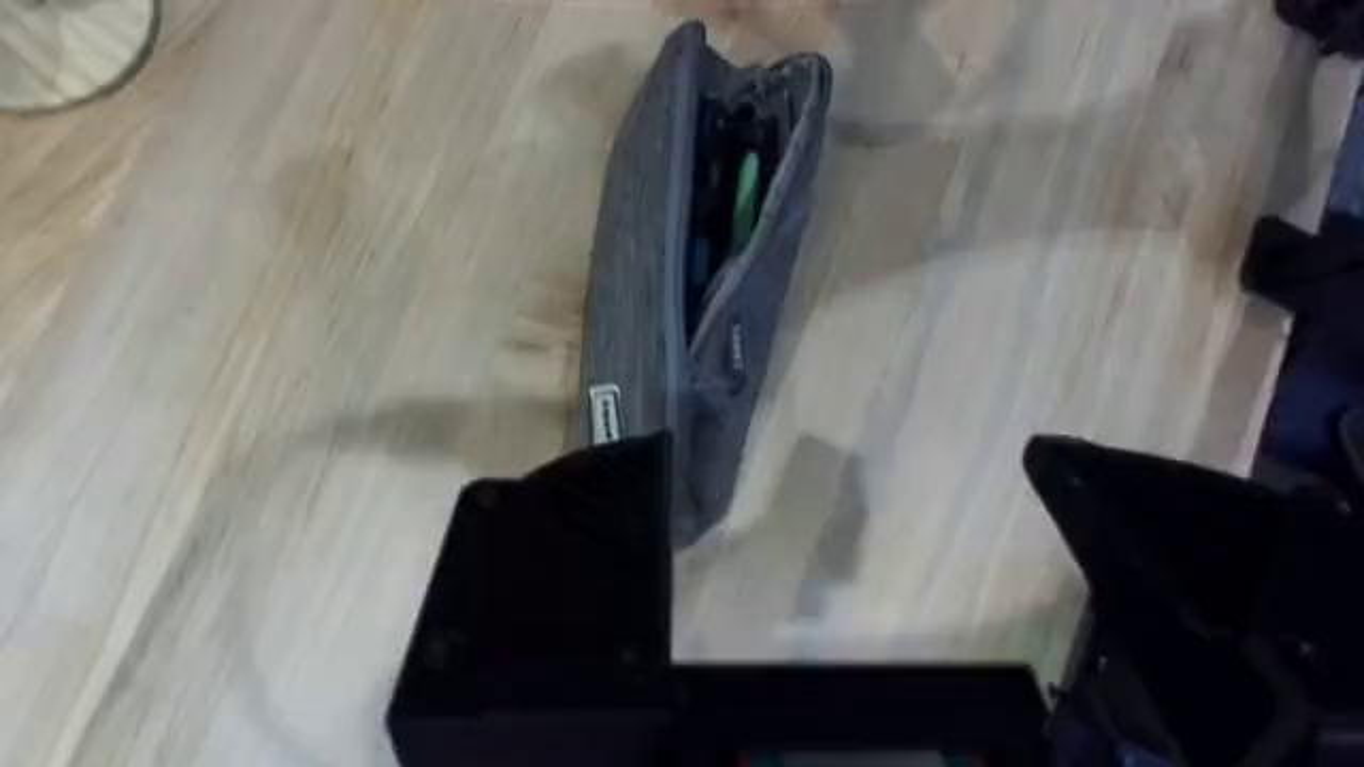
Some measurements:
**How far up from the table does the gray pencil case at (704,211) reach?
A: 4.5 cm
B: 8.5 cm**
B

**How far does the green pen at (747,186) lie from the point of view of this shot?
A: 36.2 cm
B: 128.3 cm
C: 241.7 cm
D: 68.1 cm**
A

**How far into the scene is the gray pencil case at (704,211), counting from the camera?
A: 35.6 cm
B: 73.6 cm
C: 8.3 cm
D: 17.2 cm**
A

